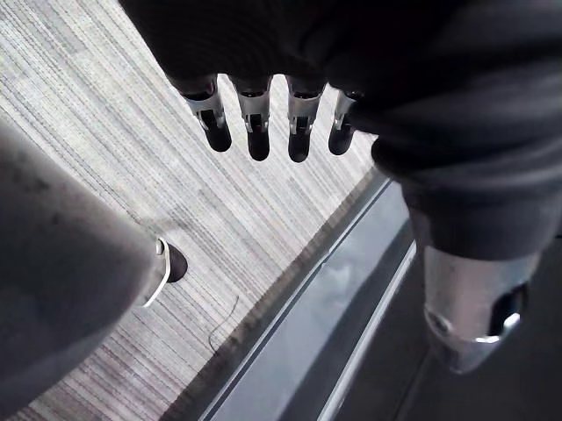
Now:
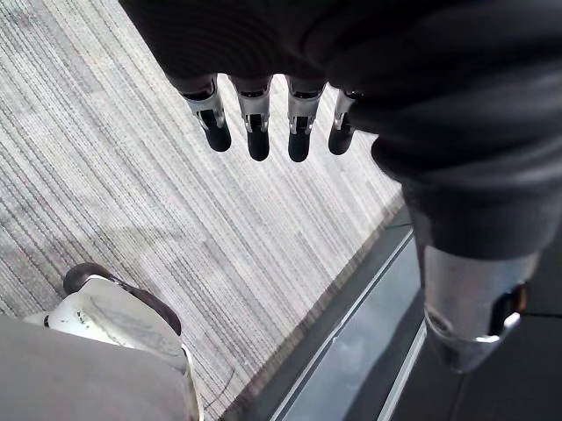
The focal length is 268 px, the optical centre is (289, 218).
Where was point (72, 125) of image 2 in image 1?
[63, 86]
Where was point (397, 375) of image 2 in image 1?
[383, 295]
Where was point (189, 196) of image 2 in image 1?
[181, 148]
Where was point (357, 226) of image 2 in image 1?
[350, 169]
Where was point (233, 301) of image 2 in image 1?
[232, 241]
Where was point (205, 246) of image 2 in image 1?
[201, 193]
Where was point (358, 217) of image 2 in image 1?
[351, 160]
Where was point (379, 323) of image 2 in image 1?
[366, 251]
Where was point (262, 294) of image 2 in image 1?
[259, 234]
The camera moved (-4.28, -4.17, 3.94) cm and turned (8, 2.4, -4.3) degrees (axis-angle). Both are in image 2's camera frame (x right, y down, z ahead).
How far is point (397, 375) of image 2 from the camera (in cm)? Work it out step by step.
In image 1: (383, 295)
Lens distortion: small
With the camera's turn undone = (383, 295) rotated by (-8, -2.4, 4.3) degrees = (368, 343)
Disparity in y = 343 − 375 = -32 px
Pixels from centre = 343 − 218 = 125 px
Depth = (focal length × move down − pixels from centre × move ahead) / disparity = (268 × (-4.17) − 125 × 3.94) / (-32) = (-1117.56 − 492.5) / (-32) = -1610.06 / (-32) = 50.3 cm
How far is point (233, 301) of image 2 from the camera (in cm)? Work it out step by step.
In image 1: (232, 241)
Lens distortion: small
With the camera's turn undone = (232, 241) rotated by (-8, -2.4, 4.3) degrees = (216, 275)
Disparity in y = 275 − 301 = -26 px
Pixels from centre = 275 − 218 = 57 px
Depth = (focal length × move down − pixels from centre × move ahead) / disparity = (268 × (-4.17) − 57 × 3.94) / (-26) = (-1117.56 − 224.58) / (-26) = -1342.14 / (-26) = 51.6 cm
